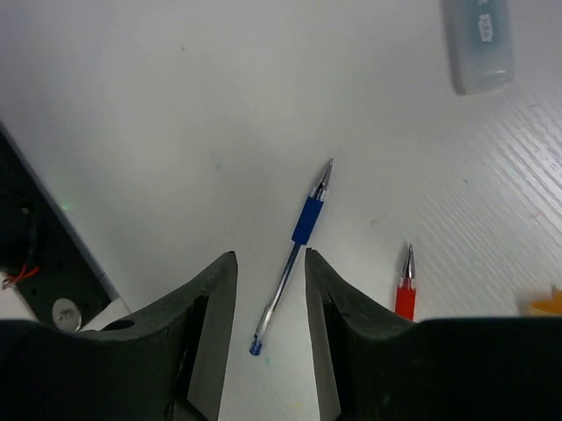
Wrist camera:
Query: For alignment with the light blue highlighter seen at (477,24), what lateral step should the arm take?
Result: 99 mm right to line up with the light blue highlighter seen at (477,24).
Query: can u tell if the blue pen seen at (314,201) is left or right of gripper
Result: Hmm, right.
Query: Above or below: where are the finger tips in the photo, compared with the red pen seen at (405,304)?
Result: The finger tips appear above the red pen seen at (405,304) in the photo.
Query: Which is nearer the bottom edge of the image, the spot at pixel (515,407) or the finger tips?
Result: The spot at pixel (515,407) is nearer the bottom of the image than the finger tips.
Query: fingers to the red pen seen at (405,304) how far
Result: About 91 mm straight-line.
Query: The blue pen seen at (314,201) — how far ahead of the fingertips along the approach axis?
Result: 54 mm along the approach axis.
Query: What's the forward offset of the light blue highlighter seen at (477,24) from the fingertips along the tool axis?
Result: 94 mm.
